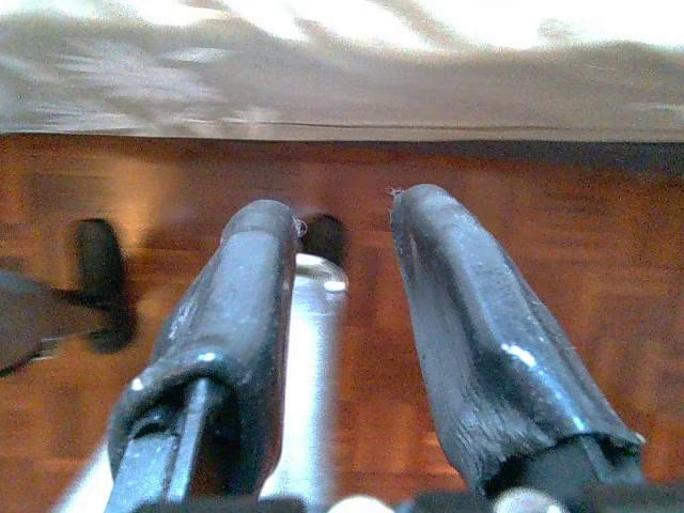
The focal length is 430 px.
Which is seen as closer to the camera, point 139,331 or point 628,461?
point 628,461

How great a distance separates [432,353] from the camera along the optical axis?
0.075 metres

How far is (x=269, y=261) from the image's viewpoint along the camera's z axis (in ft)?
0.226

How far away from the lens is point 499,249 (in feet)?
0.229

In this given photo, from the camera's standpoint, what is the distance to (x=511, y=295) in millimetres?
62

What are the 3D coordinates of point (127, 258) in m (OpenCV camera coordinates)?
(-0.347, 0.012, 0.697)

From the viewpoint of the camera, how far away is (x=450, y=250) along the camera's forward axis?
69mm

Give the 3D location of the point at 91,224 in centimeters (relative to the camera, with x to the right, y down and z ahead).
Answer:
(-39.1, -4.0, 66.9)

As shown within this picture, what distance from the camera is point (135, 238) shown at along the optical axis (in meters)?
0.691

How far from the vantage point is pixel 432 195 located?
8.6 centimetres

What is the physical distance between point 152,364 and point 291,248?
0.030 m

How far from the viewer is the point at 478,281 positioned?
0.063 metres

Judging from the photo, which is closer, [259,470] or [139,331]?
[259,470]

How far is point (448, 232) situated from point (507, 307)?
0.057ft

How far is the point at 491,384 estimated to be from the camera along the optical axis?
0.059m

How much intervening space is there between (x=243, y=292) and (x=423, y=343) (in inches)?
1.45

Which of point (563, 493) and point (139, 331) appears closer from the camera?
point (563, 493)

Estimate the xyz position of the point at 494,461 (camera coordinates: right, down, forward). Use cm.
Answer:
(2.2, 3.0, 6.0)

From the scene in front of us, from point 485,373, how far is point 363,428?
0.703 m

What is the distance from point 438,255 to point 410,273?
1.7cm
